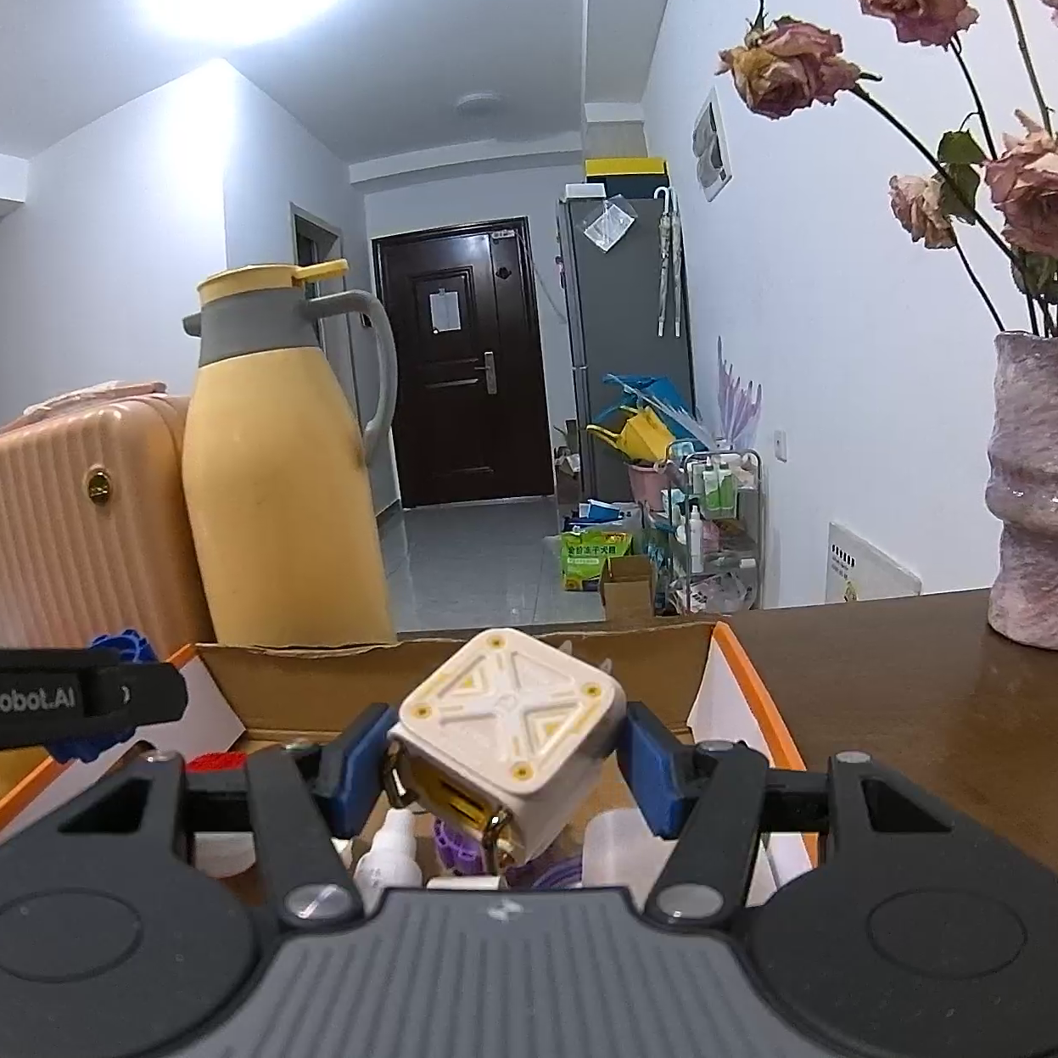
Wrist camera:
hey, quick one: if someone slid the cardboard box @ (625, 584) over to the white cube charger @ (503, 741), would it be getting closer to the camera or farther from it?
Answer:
closer
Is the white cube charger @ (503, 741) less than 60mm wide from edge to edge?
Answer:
yes
